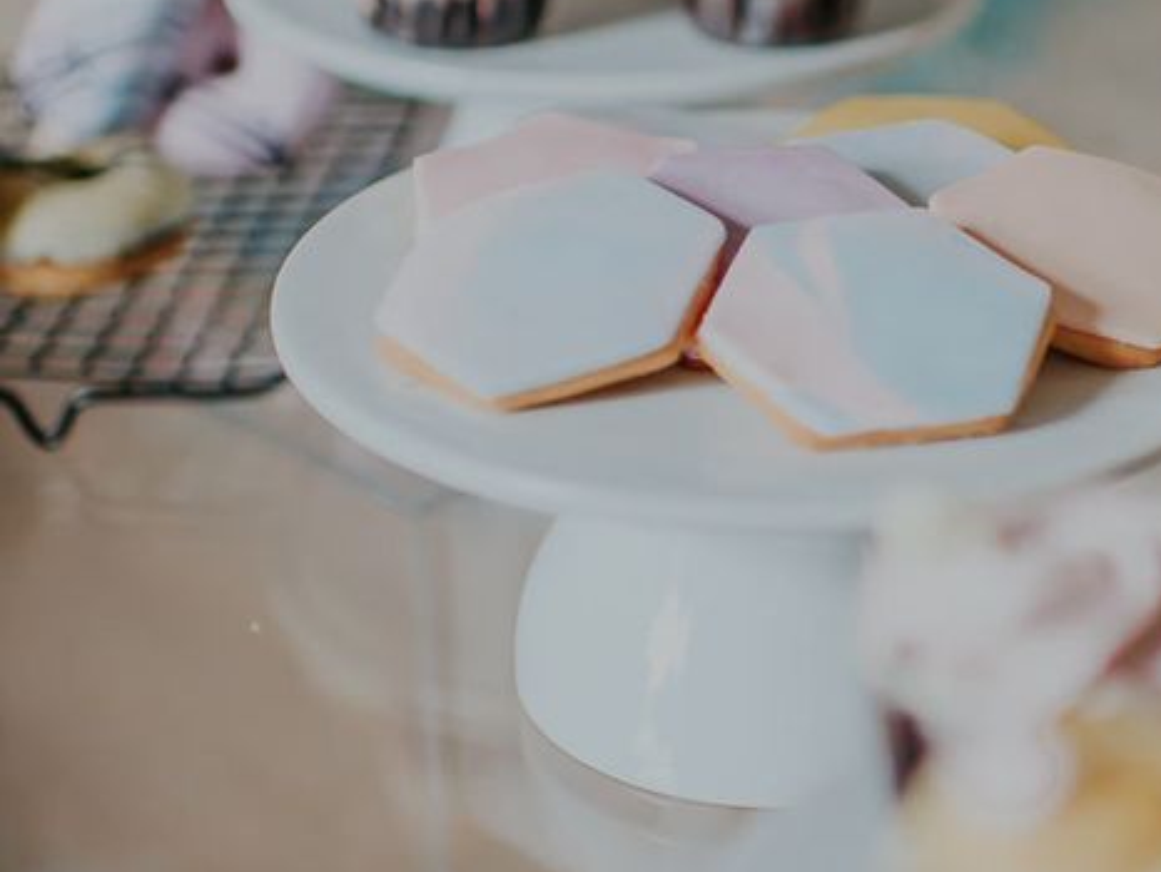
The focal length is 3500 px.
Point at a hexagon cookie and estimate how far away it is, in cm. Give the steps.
Position in the image: (878, 330)
Edges: (706, 317), (1047, 342)
Span in the image = sqrt((1047 - 706)^2 + (342 - 317)^2) = 342 px
True span ≈ 6.4 cm
Depth = focal length * true span / span in the image = 3500 * 6.4 / 342 = 65.5 cm
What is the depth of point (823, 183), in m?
0.705
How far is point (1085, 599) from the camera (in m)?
0.552
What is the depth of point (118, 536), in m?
0.804
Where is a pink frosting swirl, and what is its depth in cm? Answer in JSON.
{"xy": [1040, 626], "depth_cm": 54.5}
